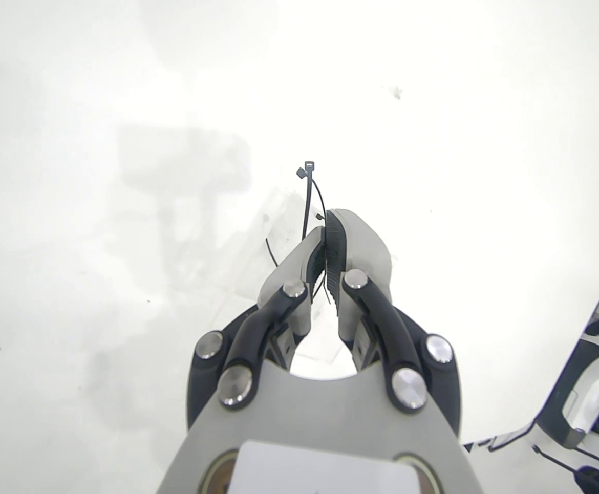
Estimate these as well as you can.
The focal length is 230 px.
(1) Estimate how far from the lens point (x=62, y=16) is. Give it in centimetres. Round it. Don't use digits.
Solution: eleven centimetres
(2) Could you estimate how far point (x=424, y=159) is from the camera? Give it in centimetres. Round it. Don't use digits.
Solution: eighteen centimetres
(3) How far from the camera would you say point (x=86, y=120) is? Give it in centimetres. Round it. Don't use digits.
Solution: thirteen centimetres
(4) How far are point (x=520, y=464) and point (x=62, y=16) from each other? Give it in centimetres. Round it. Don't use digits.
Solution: three hundred fifty-six centimetres
